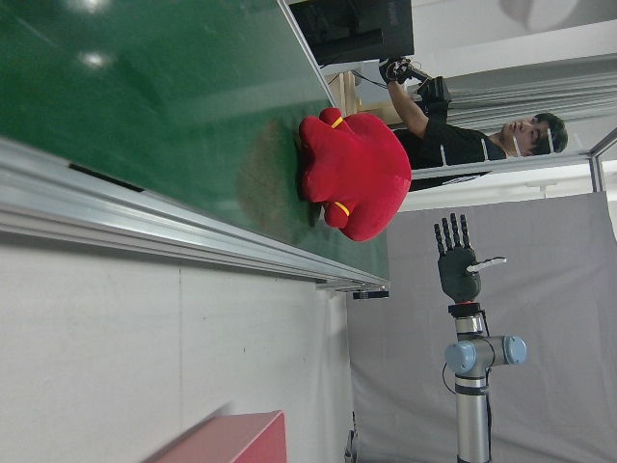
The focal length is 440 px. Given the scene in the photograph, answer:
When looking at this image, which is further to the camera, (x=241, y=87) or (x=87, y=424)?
(x=87, y=424)

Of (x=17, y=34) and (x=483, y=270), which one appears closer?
(x=17, y=34)

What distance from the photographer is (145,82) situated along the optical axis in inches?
8.65

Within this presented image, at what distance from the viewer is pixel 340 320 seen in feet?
5.183

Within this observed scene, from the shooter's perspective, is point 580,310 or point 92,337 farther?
point 580,310

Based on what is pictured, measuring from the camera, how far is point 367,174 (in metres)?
0.508

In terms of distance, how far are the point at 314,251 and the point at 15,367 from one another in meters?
0.309

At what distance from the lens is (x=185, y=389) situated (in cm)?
58.9

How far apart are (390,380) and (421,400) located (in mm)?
127

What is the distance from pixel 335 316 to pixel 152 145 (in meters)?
1.348

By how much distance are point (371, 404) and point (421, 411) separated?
0.591 feet

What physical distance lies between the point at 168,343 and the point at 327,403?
2.809 feet

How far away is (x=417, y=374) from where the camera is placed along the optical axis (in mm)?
1614

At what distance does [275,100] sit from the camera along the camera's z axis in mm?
425

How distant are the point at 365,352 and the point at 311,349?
537 millimetres

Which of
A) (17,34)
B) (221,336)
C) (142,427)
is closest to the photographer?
(17,34)

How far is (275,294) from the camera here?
95.4cm

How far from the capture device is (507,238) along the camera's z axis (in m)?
1.589

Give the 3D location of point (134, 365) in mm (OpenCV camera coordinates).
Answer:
(-195, 149, 494)

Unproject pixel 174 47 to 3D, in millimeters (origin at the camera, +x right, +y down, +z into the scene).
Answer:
(-77, -103, 251)

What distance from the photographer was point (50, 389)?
1.261ft

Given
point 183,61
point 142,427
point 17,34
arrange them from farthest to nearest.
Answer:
point 142,427
point 183,61
point 17,34

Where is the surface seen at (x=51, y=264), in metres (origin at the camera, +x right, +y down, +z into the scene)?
(-0.231, 0.030, 0.397)
